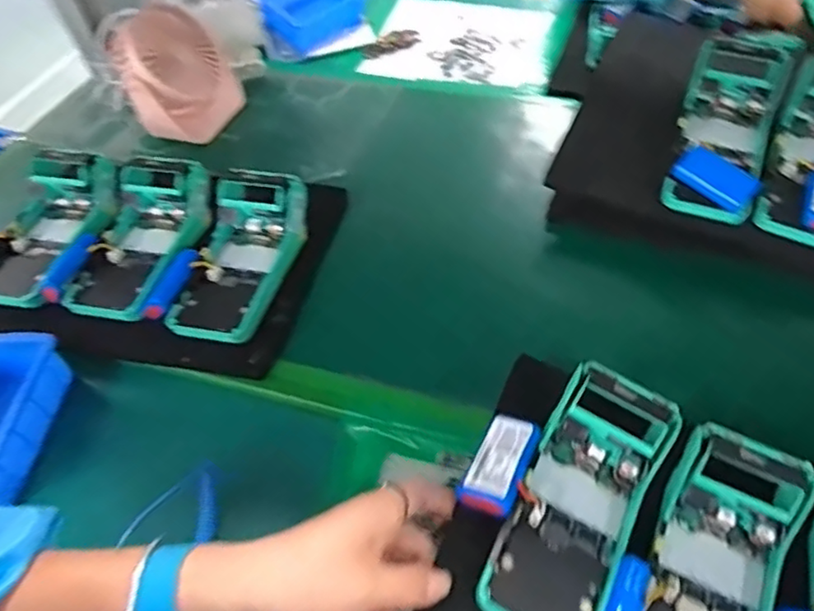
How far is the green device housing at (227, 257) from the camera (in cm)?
56.8
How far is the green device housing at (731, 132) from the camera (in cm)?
58.6
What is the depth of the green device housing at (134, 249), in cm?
58.4
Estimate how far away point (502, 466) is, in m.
0.398
